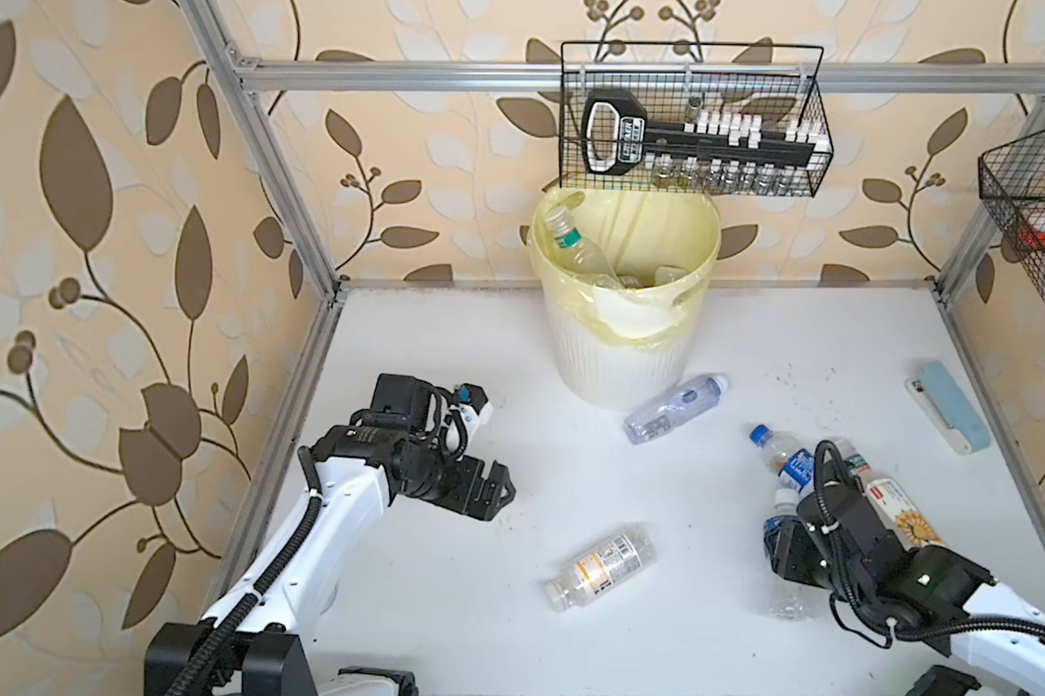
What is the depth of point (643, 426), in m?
0.980
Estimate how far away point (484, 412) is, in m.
0.795
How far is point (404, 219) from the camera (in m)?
1.137
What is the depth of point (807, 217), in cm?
113.9
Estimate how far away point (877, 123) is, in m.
0.991
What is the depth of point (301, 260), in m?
1.186
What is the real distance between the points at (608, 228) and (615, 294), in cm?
27.0
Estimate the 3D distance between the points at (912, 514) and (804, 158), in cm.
49.5
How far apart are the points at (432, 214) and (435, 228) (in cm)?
2.5
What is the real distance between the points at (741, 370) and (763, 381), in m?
0.040
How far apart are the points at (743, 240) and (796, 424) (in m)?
0.358
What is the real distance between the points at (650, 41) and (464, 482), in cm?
64.3
